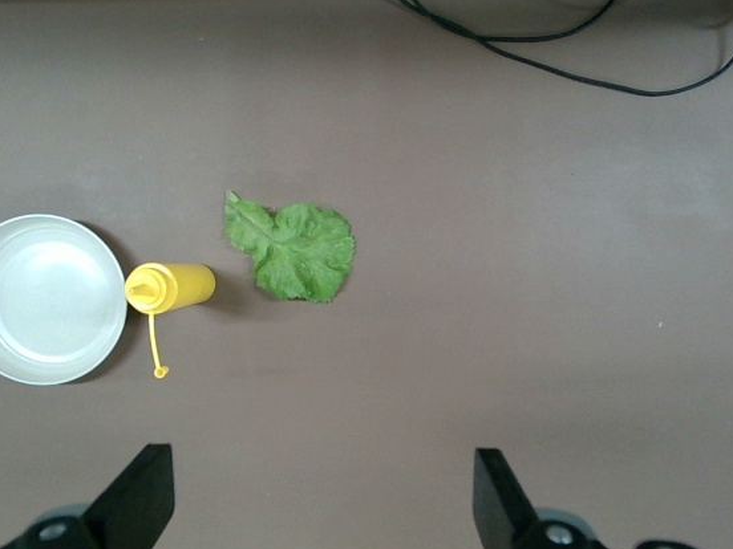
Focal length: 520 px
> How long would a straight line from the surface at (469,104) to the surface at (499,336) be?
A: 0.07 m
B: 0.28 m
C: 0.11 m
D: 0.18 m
B: 0.28 m
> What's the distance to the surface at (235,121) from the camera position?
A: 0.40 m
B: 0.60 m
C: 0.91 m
B: 0.60 m
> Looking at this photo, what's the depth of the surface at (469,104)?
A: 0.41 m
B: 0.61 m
B: 0.61 m
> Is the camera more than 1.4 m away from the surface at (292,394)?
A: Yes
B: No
B: No
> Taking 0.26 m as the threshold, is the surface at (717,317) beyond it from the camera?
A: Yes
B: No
A: Yes
